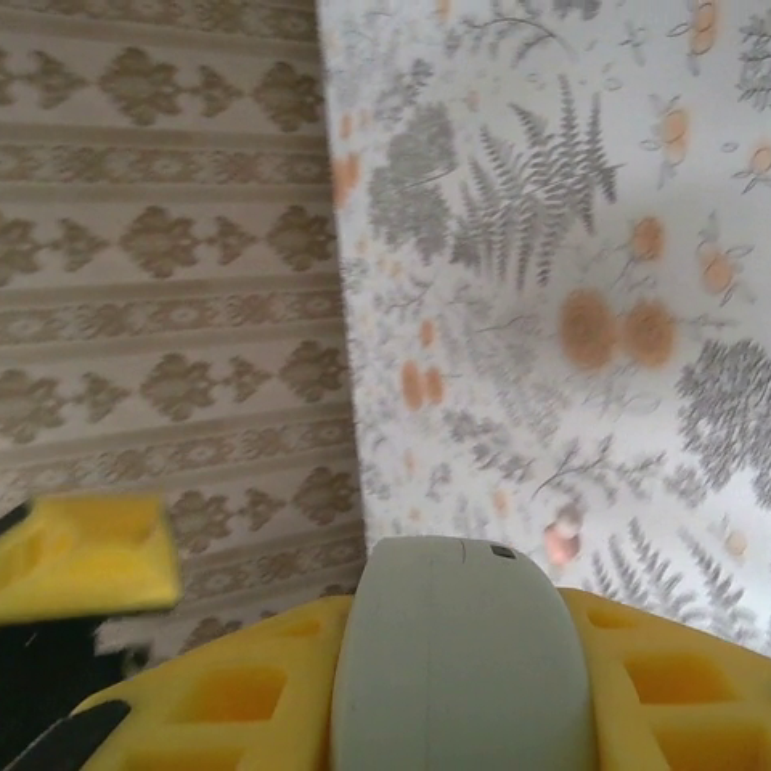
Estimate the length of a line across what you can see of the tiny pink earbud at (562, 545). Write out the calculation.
True span ≈ 3.3 cm
Opposite edges: (562, 509), (562, 566)
Span in the image = 566 - 509 = 57 px
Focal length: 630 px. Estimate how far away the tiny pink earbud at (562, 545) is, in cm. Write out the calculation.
Distance = focal length · true span / span in the image = 630 · 3.3 / 57 = 36.5 cm
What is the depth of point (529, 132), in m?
0.321
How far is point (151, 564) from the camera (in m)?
0.169
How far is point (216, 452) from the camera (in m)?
0.647
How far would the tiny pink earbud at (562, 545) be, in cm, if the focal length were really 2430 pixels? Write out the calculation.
Distance = focal length · true span / span in the image = 2430 · 3.3 / 57 = 140.7 cm
